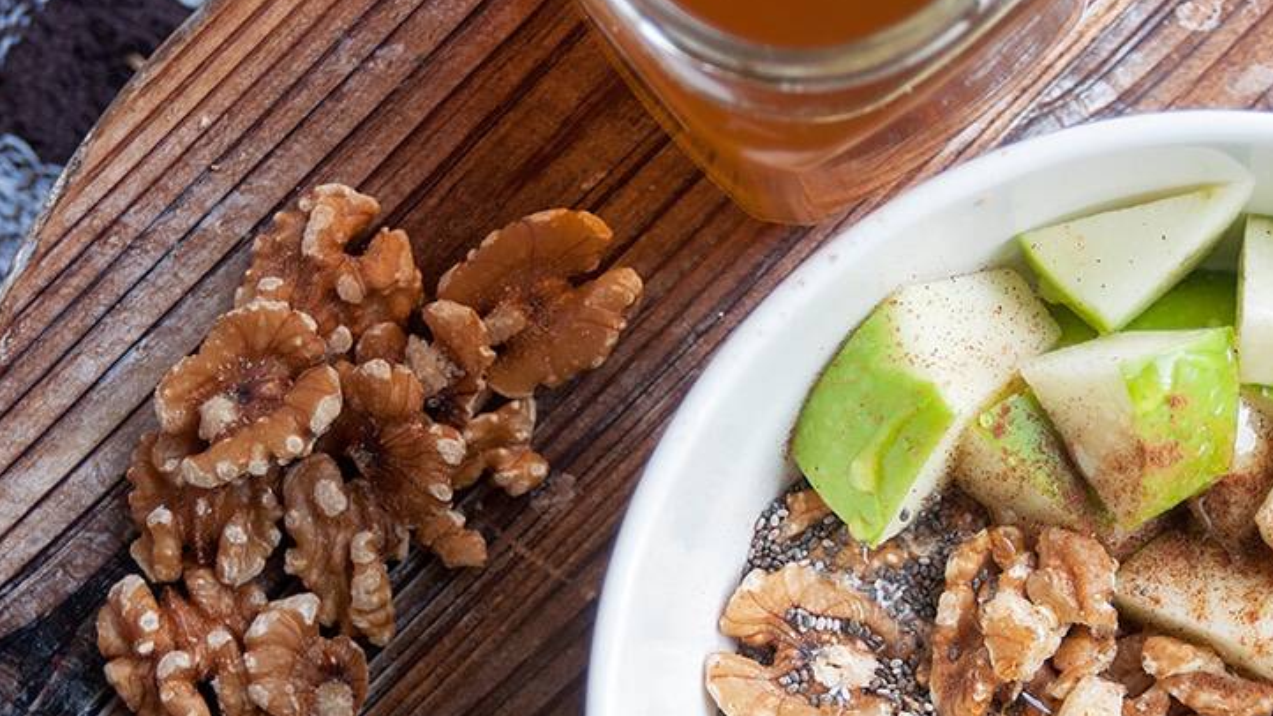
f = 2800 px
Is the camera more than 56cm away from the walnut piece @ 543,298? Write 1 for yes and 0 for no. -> 0
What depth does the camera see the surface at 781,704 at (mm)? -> 373mm.
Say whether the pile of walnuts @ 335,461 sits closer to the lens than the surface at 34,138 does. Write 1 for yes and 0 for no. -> 1
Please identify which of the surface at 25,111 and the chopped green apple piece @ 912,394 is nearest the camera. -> The chopped green apple piece @ 912,394.
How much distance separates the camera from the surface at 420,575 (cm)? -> 38.8cm.
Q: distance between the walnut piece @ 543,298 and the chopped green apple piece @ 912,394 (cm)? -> 5.6cm.
